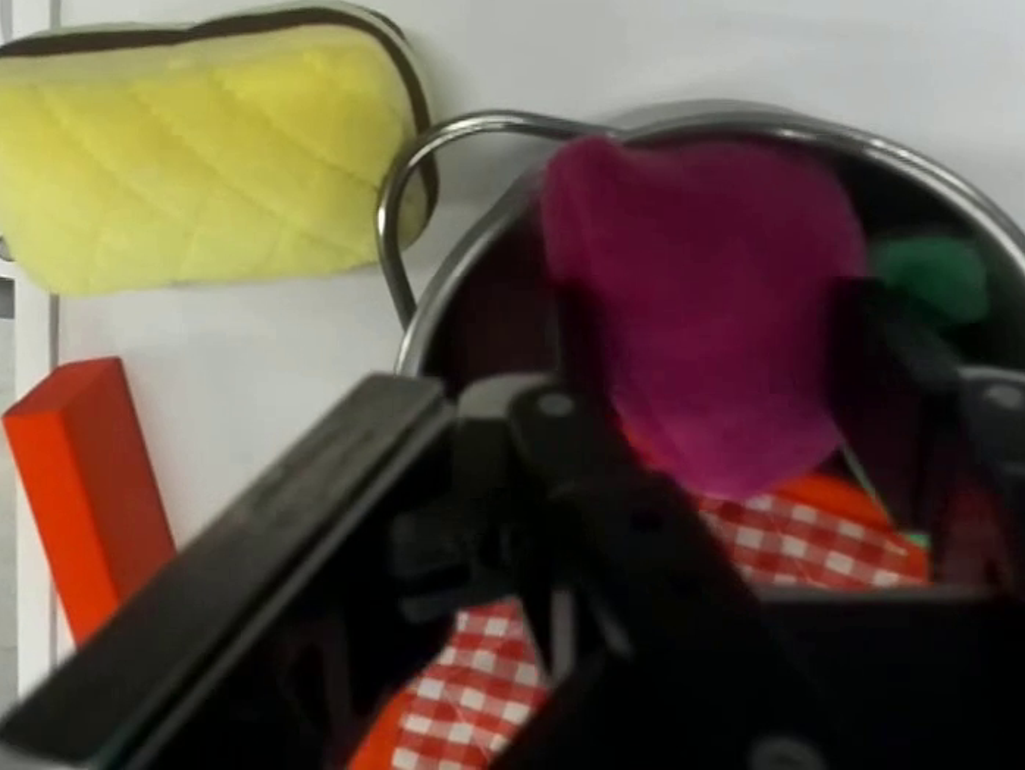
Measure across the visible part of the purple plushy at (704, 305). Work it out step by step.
Actual span ~ 5.7 cm
Opposite edges: (704, 138), (704, 495)
Span in pixels = 495 - 138 = 357 px
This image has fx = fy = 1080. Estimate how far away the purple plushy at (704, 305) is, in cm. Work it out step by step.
Distance from the camera = focal length * actual span / span in pixels = 1080 * 5.7 / 357 = 17.2 cm
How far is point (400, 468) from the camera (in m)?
0.11
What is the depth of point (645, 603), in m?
0.09
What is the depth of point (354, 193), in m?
0.20
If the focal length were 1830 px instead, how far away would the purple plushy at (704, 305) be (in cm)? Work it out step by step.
Distance from the camera = focal length * actual span / span in pixels = 1830 * 5.7 / 357 = 29.2 cm
